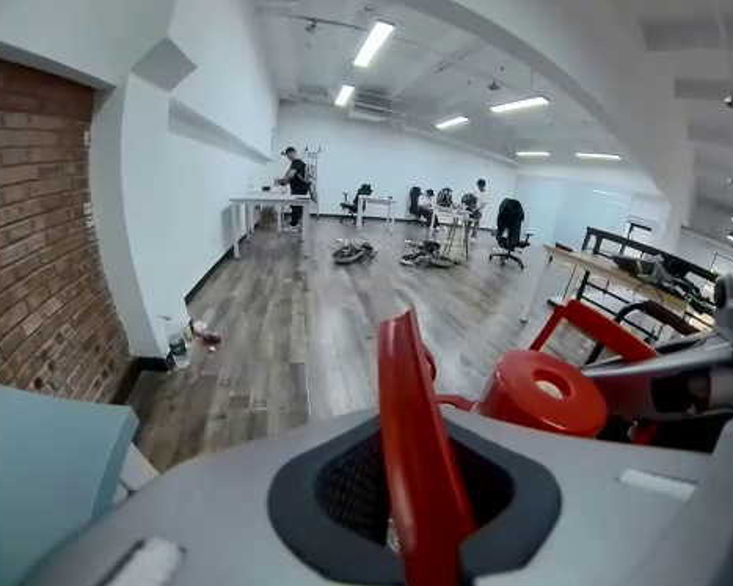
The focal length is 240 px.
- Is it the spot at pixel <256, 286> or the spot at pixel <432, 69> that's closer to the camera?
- The spot at pixel <256, 286>.
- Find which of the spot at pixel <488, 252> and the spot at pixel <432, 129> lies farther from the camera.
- The spot at pixel <432, 129>.
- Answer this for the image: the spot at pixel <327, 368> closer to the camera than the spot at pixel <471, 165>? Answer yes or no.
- Yes.
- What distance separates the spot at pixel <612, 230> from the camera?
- Approx. 3.97 m.
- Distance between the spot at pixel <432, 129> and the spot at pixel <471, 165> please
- Approx. 1.56 m.
